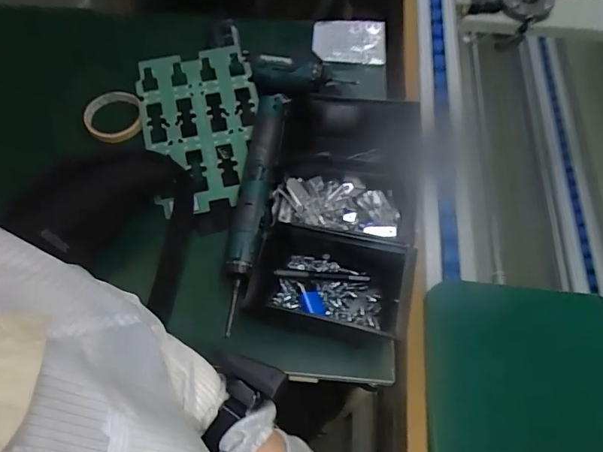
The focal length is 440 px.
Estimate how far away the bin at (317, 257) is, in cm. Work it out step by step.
Edge pixels: (252, 263), (406, 292)
Physical span ≈ 17.8 cm
Apparent span = √((406 − 252)² + (292 − 263)²) = 157 px
Distance = focal length × physical span / apparent span = 440 × 17.8 / 157 = 49.9 cm
